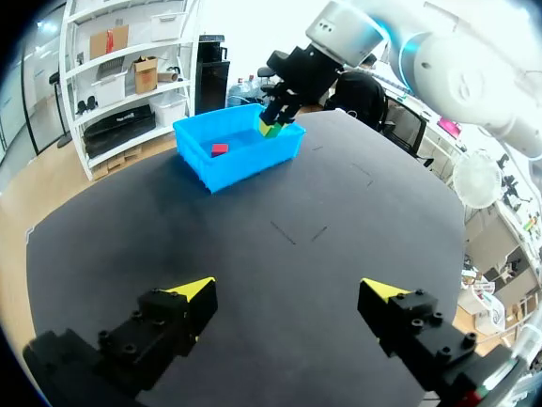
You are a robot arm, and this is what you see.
How far is the box at <224, 167> from the green cube at <271, 126>? (Unit: centimeters) Answer in a sentence.
Answer: The straight-line distance between the box at <224, 167> and the green cube at <271, 126> is 11.3 cm.
Straight-line distance, the point at <308, 299> to the point at <444, 127>? (Unit: centimeters) Answer in a sentence.
Answer: The Euclidean distance from the point at <308, 299> to the point at <444, 127> measures 284.6 cm.
In this image, which is closer: the point at <254, 60> or the box at <224, 167>? Answer in a sentence.
Answer: Of the point at <254, 60> and the box at <224, 167>, the one in front from the camera's view is the box at <224, 167>.
So how far away from us is the green cube at <271, 126> in this picture? (Unit: centimeters) Answer in a sentence.
Answer: Relative to the camera, the green cube at <271, 126> sits at a depth of 33.5 cm.
distance from the point at <360, 317> to the point at <159, 77>? (Unit: centimeters) Answer in a sentence.
Answer: The distance separating the point at <360, 317> and the point at <159, 77> is roughly 196.5 cm.
